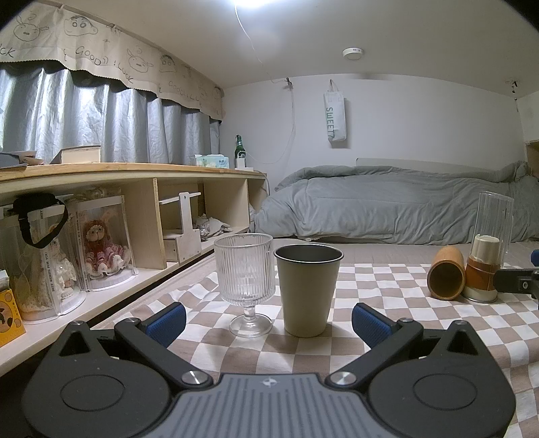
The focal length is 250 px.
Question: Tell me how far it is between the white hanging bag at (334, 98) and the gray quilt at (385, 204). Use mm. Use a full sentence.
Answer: The distance from the white hanging bag at (334, 98) to the gray quilt at (385, 204) is 710 mm.

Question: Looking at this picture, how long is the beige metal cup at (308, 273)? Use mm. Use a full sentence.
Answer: In the real world, the longest dimension of the beige metal cup at (308, 273) is about 121 mm.

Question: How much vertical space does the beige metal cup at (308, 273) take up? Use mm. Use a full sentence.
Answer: The beige metal cup at (308, 273) rises 104 mm from the table.

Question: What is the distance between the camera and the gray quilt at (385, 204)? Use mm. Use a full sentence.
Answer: In camera coordinates, the gray quilt at (385, 204) has a depth of 1071 mm.

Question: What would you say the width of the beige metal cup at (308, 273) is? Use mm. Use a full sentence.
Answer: In reality, the beige metal cup at (308, 273) is 66 mm wide.

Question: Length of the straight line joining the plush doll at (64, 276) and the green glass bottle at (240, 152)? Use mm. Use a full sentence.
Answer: Going straight from the plush doll at (64, 276) to the green glass bottle at (240, 152) covers 1300 mm.

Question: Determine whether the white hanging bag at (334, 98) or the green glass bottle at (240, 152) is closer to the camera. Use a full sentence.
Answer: Weighing the white hanging bag at (334, 98) against the green glass bottle at (240, 152) for camera distance, the nearer is the white hanging bag.

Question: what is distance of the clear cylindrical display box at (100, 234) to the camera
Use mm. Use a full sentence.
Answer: The scene depth at the clear cylindrical display box at (100, 234) is 565 mm.

